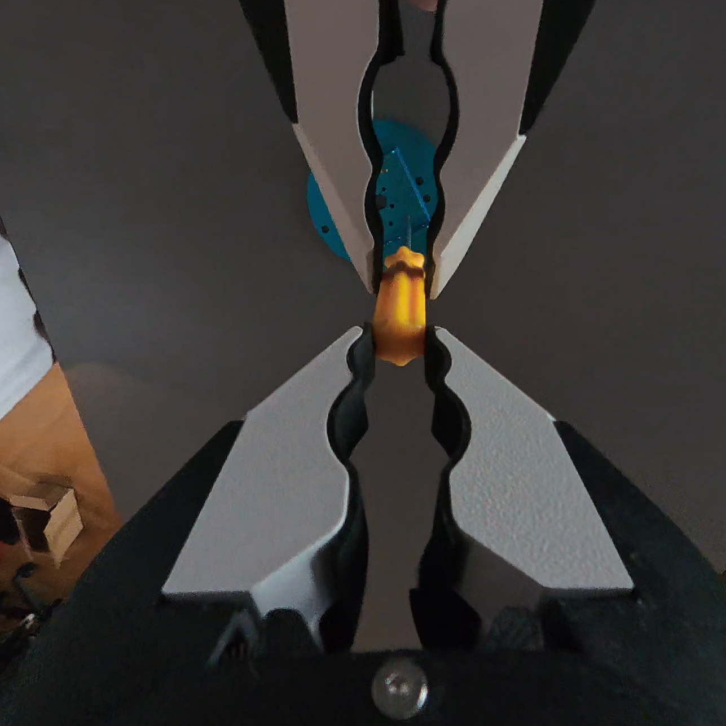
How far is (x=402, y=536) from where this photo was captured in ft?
1.377

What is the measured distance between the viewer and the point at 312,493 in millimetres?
79

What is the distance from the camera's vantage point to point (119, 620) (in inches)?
2.49

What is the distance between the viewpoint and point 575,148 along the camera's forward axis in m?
0.235

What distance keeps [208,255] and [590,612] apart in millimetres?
279

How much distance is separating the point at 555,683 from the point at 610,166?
10.40 inches

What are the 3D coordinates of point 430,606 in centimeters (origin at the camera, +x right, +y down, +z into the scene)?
(7.2, 25.0, 45.7)

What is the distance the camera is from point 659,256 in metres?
0.261

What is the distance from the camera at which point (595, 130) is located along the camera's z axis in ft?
0.754

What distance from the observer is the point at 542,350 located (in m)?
0.303

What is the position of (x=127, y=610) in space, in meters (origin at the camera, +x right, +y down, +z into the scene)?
(-0.031, 0.034, 0.065)

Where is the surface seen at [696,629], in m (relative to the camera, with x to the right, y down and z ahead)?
(0.044, 0.035, 0.054)

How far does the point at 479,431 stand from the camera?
89mm

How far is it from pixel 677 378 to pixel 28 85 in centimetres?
42.3

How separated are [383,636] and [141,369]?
0.406 m

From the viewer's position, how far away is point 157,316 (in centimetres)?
31.4
